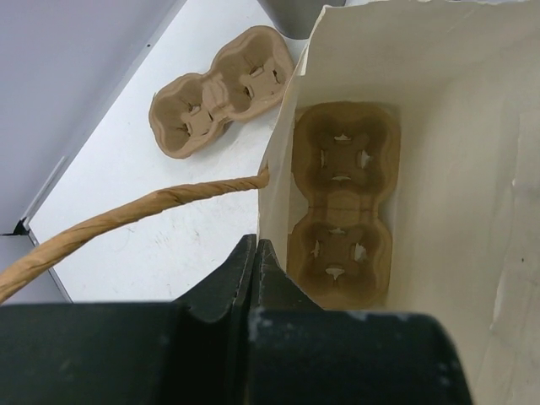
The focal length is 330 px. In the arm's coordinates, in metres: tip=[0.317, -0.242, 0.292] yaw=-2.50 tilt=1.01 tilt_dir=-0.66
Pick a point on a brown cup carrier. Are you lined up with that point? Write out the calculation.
Brown cup carrier: at (245, 83)
Where the gripper would land if lowered straight down: (355, 234)
Offset right in the picture ≈ -0.142 m
Offset up in the picture ≈ 0.204 m
Picture right, in the arm's axes = (cos(yaw), sin(yaw)) = (cos(-2.50), sin(-2.50)) = (-0.801, -0.598)
Picture up, in the arm's axes = (-sin(yaw), cos(yaw)) = (0.598, -0.801)
Move = offset right * picture right + offset up * picture up = -0.142 * (-0.801, -0.598) + 0.204 * (0.598, -0.801) = (0.236, -0.078) m
Target = tip + move = (0.317, -0.242) + (0.236, -0.078) = (0.553, -0.320) m
Length of the move = sqrt(0.236^2 + (-0.078)^2) = 0.249 m
Lined up (within 0.02 m)? 0.249 >= 0.02, so no
